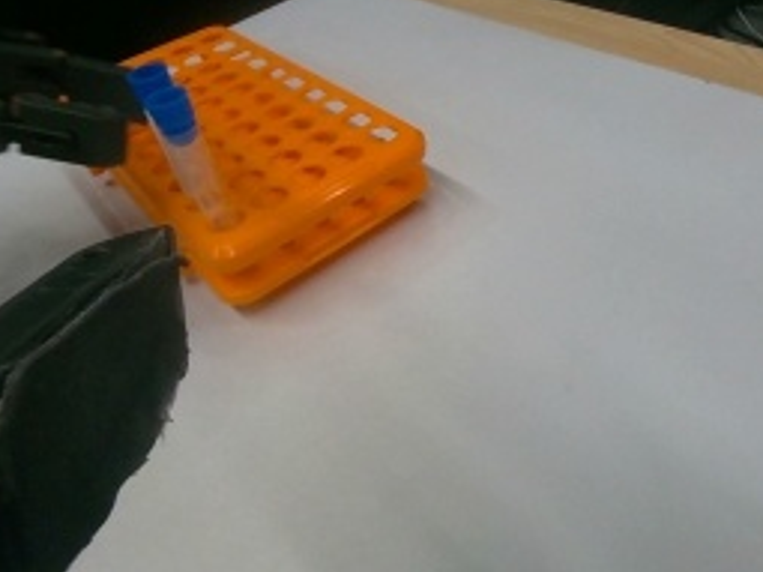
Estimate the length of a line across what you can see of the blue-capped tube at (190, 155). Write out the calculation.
Real size ≈ 7.5 cm
Edges: (147, 65), (225, 226)
Size in the image = √((225 − 147)² + (226 − 65)²) = 179 px
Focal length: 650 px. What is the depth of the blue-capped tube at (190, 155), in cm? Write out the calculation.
Distance from the camera = focal length × real size ÷ size in the image = 650 × 7.5 ÷ 179 = 27.2 cm
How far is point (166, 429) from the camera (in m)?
0.270
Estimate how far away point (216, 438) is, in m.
0.264
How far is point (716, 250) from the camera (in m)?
0.306
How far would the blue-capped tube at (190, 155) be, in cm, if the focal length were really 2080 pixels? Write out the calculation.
Distance from the camera = focal length × real size ÷ size in the image = 2080 × 7.5 ÷ 179 = 87.2 cm
